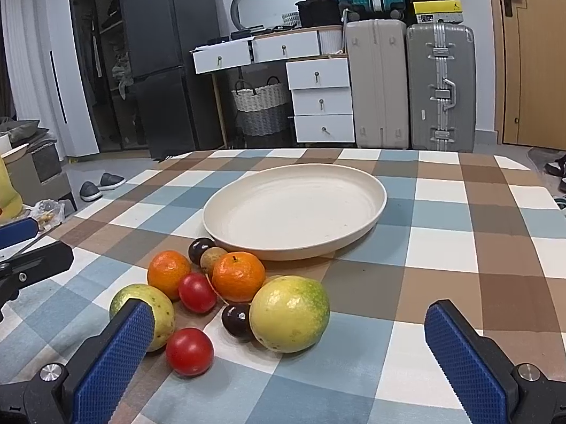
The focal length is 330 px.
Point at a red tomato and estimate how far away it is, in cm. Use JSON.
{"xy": [189, 350], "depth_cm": 19.9}
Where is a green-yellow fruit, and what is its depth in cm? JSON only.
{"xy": [290, 311], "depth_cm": 19.8}
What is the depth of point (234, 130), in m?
2.30
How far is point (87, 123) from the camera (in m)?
2.76
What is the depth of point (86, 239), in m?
0.41
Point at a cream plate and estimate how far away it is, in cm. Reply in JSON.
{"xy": [302, 210], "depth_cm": 40.2}
